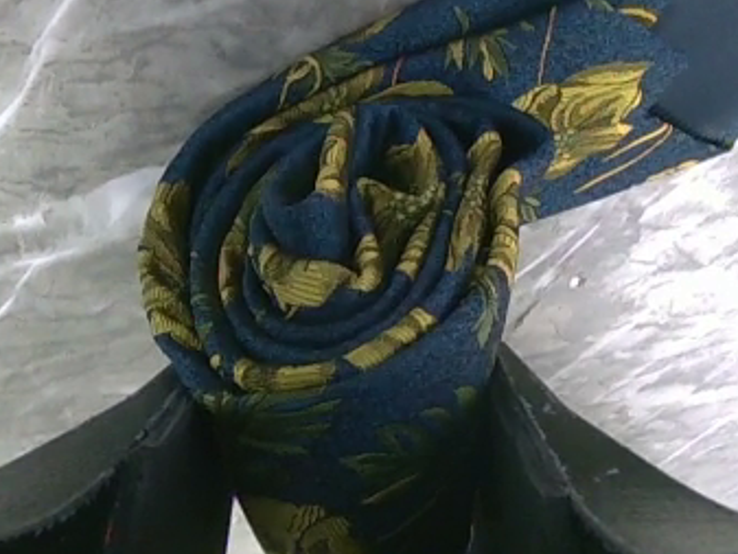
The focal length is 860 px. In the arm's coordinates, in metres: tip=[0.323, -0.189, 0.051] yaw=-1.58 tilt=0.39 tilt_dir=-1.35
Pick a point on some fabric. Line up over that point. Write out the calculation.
Fabric: pixel (329, 250)
Spot straight below the gripper: (363, 352)
Error right in the image ≈ -0.005 m
Error up in the image ≈ 0.028 m
Image right, in the arm's axes = (cos(yaw), sin(yaw)) = (cos(-1.58), sin(-1.58)) = (-0.009, -1.000)
Image up, in the arm's axes = (-sin(yaw), cos(yaw)) = (1.000, -0.009)
Move = error right × image right + error up × image up = -0.005 × (-0.009, -1.000) + 0.028 × (1.000, -0.009) = (0.028, 0.005) m
Goal = tip + move = (0.323, -0.189) + (0.028, 0.005) = (0.351, -0.184) m
Distance to move = √(0.028² + 0.005²) = 0.028 m
Lined up to begin with (within 0.02 m)? 0.028 ≥ 0.02, so no
